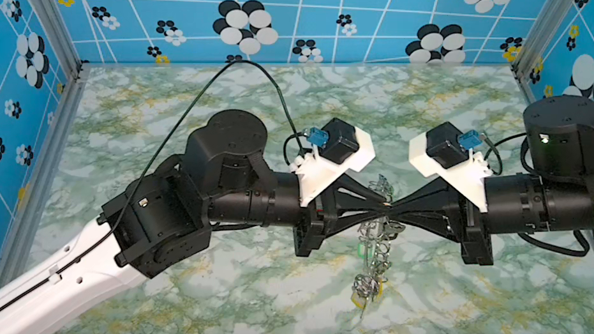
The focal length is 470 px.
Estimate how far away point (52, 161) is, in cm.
106.3
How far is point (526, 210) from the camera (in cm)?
44.1
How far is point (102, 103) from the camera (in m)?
1.15
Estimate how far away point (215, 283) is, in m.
0.88
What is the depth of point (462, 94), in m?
1.16
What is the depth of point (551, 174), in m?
0.42
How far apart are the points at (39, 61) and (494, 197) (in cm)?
102.9
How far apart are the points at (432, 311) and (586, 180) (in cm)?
53.8
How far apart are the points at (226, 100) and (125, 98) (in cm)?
25.2
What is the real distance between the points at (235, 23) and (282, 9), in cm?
12.5
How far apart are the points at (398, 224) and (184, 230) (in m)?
0.25
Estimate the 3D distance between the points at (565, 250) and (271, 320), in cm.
51.4
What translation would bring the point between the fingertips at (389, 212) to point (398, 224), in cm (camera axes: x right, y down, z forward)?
1.3, 1.6, 0.9
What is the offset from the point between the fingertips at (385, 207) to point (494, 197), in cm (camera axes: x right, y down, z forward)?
9.0, -2.4, -6.6
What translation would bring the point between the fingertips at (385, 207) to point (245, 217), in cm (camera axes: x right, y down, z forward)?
-15.2, 0.0, -4.8
